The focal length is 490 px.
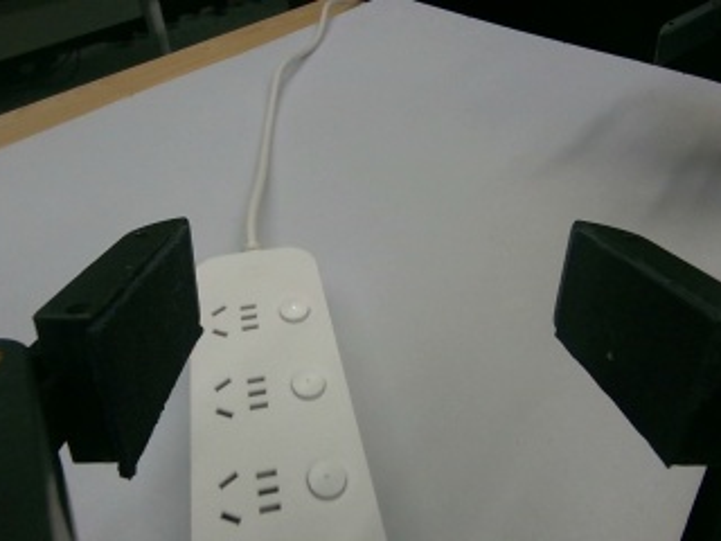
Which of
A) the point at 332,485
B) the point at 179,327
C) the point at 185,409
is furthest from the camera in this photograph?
the point at 185,409

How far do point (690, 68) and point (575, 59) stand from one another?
0.404ft

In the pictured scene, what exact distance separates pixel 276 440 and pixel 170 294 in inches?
4.80

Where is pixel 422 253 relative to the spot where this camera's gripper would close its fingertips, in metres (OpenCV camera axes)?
(0.034, -0.013, 0.205)

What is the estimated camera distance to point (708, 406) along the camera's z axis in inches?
2.86

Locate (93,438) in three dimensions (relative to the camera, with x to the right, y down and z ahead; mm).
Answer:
(-41, 26, 73)

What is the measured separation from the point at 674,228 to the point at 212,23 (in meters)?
1.916

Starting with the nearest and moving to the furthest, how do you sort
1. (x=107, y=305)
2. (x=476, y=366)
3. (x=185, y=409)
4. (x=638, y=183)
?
(x=107, y=305)
(x=185, y=409)
(x=476, y=366)
(x=638, y=183)

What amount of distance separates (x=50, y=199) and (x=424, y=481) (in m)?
0.319

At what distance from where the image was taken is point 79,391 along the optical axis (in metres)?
0.070

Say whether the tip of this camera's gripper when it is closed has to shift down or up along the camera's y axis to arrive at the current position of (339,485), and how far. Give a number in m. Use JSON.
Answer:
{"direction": "down", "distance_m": 0.079}

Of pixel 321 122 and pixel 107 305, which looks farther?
pixel 321 122

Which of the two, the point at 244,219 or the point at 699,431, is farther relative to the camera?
the point at 244,219

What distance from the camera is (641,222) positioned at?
342 mm

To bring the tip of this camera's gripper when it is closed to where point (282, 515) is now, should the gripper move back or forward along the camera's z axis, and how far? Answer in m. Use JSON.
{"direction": "forward", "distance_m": 0.064}

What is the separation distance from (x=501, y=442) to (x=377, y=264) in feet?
0.418

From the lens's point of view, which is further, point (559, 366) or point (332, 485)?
point (559, 366)

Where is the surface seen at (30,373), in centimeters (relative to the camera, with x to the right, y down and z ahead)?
(-4.6, 1.4, 6.6)

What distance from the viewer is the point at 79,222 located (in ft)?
1.080

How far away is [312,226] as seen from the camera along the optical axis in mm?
331

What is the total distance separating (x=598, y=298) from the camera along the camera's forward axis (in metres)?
0.093

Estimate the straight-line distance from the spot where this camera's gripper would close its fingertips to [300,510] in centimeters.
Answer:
11.2

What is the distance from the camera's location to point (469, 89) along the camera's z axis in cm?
47.7

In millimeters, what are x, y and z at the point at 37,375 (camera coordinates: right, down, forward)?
(-46, 15, 68)

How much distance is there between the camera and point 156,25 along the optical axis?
5.050 feet

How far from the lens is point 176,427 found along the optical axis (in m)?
0.229

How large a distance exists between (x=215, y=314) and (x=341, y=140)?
0.219 meters
